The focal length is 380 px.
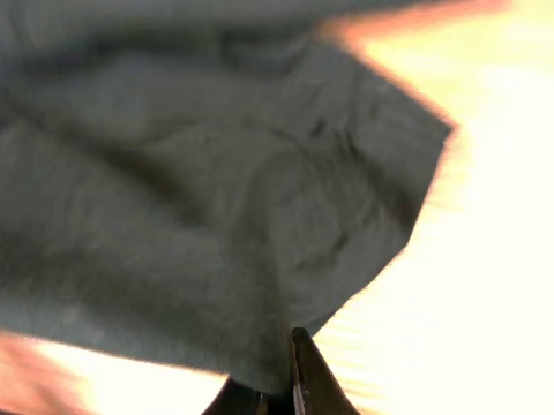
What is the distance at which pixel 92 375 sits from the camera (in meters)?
0.33

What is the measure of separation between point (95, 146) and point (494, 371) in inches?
14.07

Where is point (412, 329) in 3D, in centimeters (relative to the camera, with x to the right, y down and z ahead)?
(10.3, 9.2, 27.9)

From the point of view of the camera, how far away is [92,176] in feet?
1.00

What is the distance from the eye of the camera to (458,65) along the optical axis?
0.24m

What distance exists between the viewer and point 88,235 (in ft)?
0.97

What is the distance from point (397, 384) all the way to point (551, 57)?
25.5cm

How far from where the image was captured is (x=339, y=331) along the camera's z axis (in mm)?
288

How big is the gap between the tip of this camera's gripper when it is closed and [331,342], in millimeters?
213

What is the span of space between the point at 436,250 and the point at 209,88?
208mm

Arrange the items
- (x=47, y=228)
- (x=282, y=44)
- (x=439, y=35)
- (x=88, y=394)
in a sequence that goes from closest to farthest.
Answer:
(x=439, y=35) → (x=282, y=44) → (x=47, y=228) → (x=88, y=394)

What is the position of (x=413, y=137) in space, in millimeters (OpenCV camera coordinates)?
(95, -49, 257)

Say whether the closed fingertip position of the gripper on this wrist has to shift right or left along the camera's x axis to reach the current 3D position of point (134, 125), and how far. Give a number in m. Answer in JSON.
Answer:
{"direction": "left", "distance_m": 0.116}

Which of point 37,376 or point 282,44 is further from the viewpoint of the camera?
point 37,376

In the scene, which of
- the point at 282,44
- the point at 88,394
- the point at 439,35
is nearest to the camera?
the point at 439,35

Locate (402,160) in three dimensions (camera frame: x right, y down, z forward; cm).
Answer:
(8.9, -3.3, 26.1)

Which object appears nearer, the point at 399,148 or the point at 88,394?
the point at 399,148

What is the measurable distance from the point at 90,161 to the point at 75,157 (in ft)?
0.04

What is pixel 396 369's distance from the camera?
0.29 m

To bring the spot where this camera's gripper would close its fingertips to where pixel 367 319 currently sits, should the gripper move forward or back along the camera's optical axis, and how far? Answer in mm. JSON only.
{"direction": "forward", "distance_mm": 188}

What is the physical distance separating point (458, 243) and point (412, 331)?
0.246 feet

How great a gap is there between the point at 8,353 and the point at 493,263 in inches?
16.22

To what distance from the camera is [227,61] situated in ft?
0.92

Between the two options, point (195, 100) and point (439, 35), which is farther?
point (195, 100)

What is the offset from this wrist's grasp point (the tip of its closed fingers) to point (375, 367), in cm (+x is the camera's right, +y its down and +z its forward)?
(7.5, 9.0, 19.4)

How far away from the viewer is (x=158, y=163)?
30.0cm

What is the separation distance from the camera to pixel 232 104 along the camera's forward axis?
0.29m
